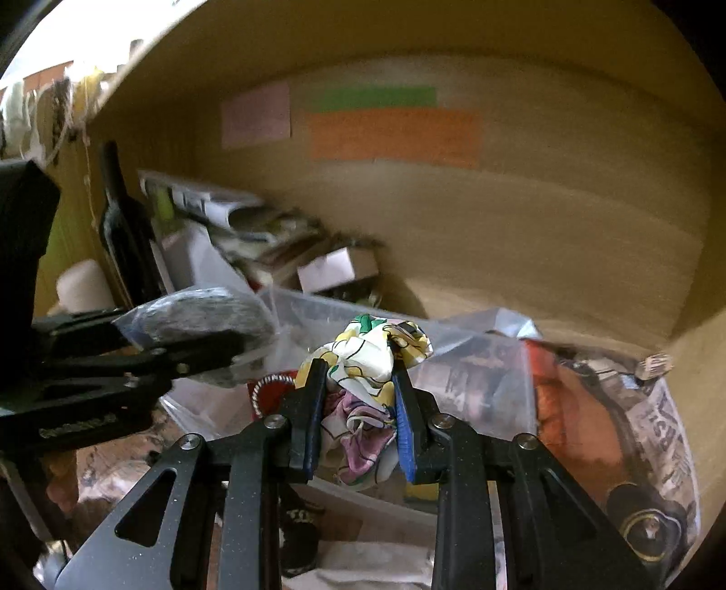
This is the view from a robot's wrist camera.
In this picture, how far from the camera is the surface at (517,110)?
=> 7.5 inches.
Which one is closer up, the surface at (504,311) or the surface at (588,213)?
=> The surface at (588,213).
Give me the direct distance from the surface at (396,106) to the surface at (588,213).
=> 9.1 inches.
Tell me the distance from the camera to the surface at (195,409).
=> 7.6 inches.
What's the distance from my viewpoint to the surface at (396,106)?
=> 9.7 inches.
Does the surface at (419,446) lie beyond 6.5 inches of the camera? (Y/N)
=> N.
how far away is the surface at (586,253) from the camera in this shot
=> 8.7 inches.
What is the Euclidean distance between the surface at (504,311) and the surface at (517,110)?
=> 8.8 inches.
